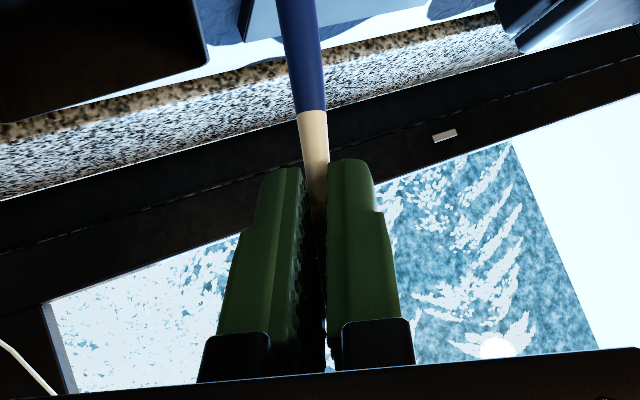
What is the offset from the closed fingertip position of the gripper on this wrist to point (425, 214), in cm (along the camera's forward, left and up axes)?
(1421.3, -327.2, -44.5)

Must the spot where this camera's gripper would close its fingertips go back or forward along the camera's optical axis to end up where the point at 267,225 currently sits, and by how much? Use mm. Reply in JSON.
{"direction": "back", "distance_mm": 29}

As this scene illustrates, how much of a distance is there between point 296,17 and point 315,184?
44 mm

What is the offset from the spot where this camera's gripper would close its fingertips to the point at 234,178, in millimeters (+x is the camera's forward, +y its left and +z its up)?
(707, 157, 44)

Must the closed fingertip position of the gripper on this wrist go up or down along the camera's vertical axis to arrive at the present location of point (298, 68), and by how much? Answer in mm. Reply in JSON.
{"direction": "up", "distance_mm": 39}

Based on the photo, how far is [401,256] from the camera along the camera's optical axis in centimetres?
1384.6

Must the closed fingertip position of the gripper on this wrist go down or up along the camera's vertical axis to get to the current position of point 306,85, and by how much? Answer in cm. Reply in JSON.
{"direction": "up", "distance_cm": 3.5}

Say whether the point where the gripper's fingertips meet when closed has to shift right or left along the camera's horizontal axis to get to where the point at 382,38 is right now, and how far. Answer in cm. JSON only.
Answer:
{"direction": "right", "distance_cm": 9.6}

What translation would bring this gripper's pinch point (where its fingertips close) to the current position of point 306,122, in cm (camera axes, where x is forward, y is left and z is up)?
(-1.0, 0.5, 2.5)

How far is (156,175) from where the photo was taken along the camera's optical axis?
80.2cm

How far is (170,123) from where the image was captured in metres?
0.677

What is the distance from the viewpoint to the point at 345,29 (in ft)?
2.088

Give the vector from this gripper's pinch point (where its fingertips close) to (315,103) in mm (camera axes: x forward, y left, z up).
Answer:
(-10, 3, 30)

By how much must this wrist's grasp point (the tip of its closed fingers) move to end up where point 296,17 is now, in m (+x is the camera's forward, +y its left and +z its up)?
(-0.010, 0.008, 0.052)

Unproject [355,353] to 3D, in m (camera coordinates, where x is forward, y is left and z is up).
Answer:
(0.073, -0.006, -0.024)

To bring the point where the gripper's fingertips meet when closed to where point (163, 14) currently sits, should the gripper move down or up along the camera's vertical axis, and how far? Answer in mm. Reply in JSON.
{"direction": "up", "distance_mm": 169}

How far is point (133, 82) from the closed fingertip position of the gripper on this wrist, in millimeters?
329

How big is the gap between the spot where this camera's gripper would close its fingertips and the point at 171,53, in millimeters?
332
